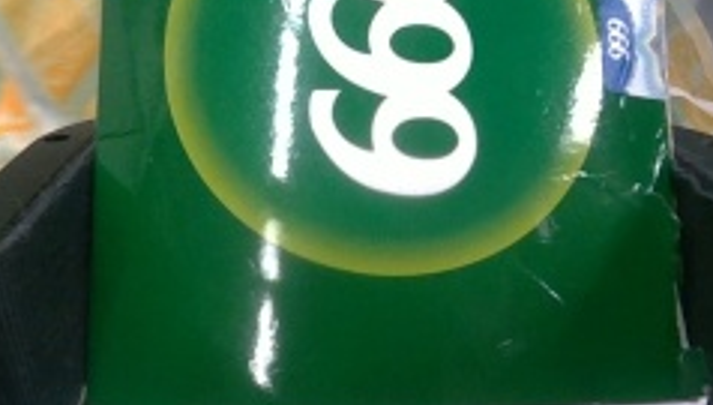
[request] How far away does the spot at <136, 148> sit from the point where this was shot in cm?
[reply] 7.2 cm
[request] Depth to the green box at pixel <378, 145>, please. Use cm.
[reply] 7.3 cm
[request] For this image, determine the depth of the spot at <283, 109>. Use cm.
[reply] 7.3 cm
[request] distance from camera to the spot at <558, 301> in cm?
[reply] 7.1 cm
[request] What's the depth of the spot at <145, 340> in this frame in cm?
[reply] 6.9 cm
[request] Distance of the spot at <558, 301> relative to the green box at pixel <378, 145> in cm?
[reply] 2.6 cm
[request] Kindly provide the distance between the spot at <145, 340> and the spot at <624, 124>. Use cm.
[reply] 5.9 cm
